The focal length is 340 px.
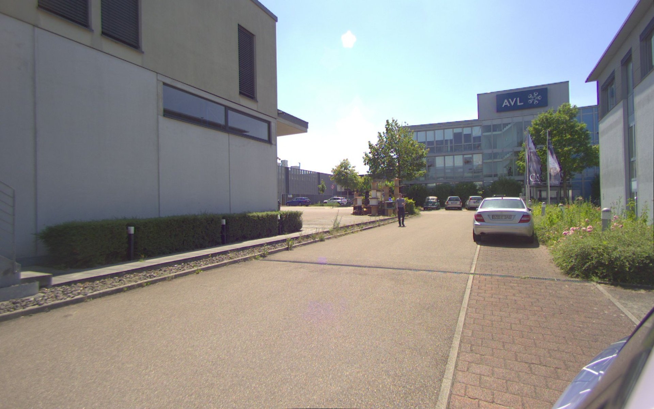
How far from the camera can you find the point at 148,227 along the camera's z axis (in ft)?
25.8

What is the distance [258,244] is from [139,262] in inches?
137

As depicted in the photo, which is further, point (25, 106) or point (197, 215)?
point (197, 215)

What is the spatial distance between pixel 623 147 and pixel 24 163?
25.0m

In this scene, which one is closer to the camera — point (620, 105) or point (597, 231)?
point (597, 231)

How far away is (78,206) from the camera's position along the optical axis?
25.3 feet

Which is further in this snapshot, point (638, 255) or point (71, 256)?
point (71, 256)

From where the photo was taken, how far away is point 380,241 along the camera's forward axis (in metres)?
11.5

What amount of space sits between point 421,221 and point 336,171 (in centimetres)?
2916

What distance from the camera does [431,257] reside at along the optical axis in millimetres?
8248

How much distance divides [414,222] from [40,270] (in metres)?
17.2

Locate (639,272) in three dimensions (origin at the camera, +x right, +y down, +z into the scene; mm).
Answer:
(5196, 1136, 5539)

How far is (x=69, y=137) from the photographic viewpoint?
7574 millimetres

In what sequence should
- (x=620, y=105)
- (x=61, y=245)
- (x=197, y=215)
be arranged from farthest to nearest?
(x=620, y=105) > (x=197, y=215) > (x=61, y=245)

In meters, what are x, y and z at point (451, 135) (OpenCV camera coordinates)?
(17.64, -8.54, 46.38)

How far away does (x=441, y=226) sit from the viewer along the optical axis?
55.7 feet

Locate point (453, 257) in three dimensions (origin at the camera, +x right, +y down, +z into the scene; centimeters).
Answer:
(313, 131, 810)

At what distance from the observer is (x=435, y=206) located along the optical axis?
122 feet

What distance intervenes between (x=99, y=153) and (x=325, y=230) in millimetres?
7897

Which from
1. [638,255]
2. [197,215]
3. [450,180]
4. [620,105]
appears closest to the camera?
[638,255]

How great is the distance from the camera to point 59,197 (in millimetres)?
7395

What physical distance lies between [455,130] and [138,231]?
4562 centimetres

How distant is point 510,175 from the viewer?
143ft
